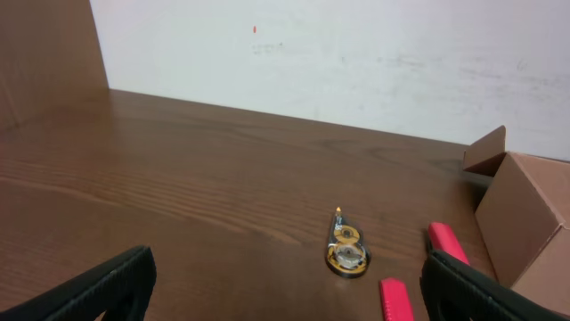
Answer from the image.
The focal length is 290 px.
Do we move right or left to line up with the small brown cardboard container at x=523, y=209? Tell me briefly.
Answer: Relative to my fingers, the small brown cardboard container at x=523, y=209 is on my right.
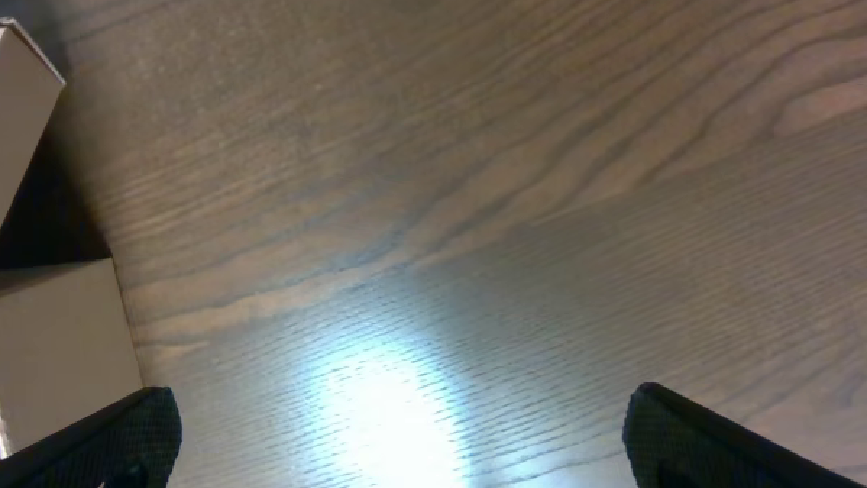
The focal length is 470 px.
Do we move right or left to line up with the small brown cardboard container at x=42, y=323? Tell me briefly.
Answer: Relative to my fingers, the small brown cardboard container at x=42, y=323 is on my left.
